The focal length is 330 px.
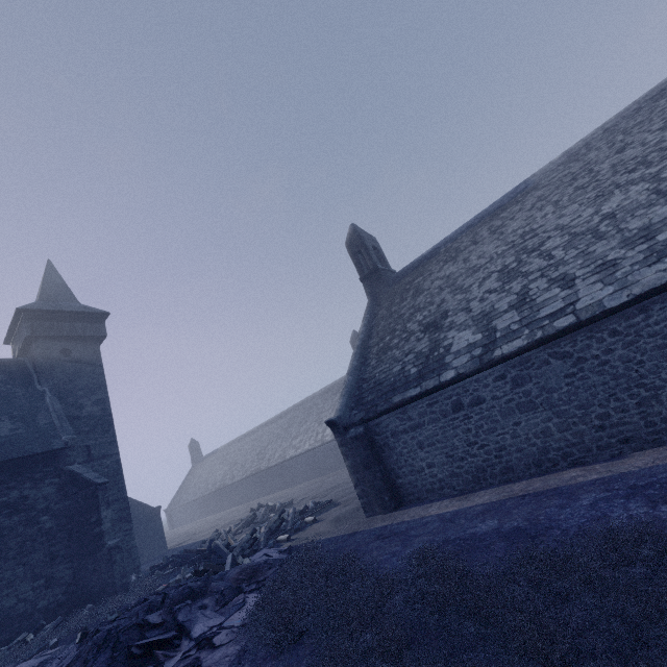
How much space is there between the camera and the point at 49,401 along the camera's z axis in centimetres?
1691

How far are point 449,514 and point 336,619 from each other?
424 cm

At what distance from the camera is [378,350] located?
13258mm

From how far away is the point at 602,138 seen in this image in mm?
11828

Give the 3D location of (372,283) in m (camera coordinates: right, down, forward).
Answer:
(2.04, -2.58, 17.39)

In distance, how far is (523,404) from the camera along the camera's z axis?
820cm

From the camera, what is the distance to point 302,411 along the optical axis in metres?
42.0

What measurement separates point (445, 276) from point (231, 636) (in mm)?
12304

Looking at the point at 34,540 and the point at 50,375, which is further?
the point at 50,375

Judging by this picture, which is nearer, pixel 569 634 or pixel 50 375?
pixel 569 634

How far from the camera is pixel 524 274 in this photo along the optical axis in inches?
384

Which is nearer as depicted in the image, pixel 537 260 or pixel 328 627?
pixel 328 627

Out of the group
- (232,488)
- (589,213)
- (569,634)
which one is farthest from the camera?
(232,488)

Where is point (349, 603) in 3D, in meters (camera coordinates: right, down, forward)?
(0.22, 3.71, 4.58)

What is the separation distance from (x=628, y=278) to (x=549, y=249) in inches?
111

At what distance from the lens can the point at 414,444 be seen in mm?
10031

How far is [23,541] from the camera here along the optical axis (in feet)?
43.0

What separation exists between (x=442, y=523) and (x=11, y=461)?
677 inches

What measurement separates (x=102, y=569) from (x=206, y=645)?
35.9ft

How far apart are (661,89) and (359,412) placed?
48.6 ft

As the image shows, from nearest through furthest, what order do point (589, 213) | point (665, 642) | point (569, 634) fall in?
point (665, 642), point (569, 634), point (589, 213)

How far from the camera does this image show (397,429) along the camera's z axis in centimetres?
1038

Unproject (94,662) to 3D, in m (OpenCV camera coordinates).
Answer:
(-4.61, 6.34, 6.43)
